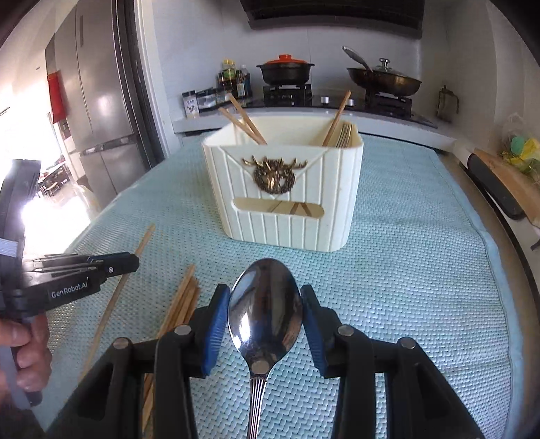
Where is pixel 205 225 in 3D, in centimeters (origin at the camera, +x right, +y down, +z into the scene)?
(-9.2, 0.8, 29.9)

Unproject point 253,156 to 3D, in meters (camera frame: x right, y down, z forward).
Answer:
(-0.014, -0.057, 0.185)

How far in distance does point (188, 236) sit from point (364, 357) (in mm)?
270

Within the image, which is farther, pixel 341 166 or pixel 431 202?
pixel 431 202

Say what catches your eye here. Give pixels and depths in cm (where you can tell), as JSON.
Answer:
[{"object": "pan", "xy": [382, 82], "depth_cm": 57.9}, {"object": "holder", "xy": [284, 186], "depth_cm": 19.5}, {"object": "steel spoon", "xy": [266, 304], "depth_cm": 10.4}, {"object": "grey fridge", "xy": [100, 106], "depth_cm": 70.3}, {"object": "cutting board", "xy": [504, 179]}, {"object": "red-lidded pot", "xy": [284, 69], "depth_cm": 70.9}]

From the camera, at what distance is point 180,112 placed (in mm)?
764

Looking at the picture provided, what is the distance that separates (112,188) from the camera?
3.540 ft

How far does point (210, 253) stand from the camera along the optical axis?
254mm

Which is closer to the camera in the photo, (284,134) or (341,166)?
(341,166)

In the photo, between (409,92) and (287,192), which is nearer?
(287,192)

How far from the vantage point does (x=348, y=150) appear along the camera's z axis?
161mm

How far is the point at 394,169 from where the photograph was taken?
39.5cm

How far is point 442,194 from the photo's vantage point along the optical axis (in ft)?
1.046

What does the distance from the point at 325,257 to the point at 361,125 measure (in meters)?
0.500

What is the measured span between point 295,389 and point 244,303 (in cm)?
9.8

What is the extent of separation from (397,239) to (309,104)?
0.616 metres

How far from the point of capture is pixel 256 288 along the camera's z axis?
11.1 centimetres

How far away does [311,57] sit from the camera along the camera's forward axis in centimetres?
88.5
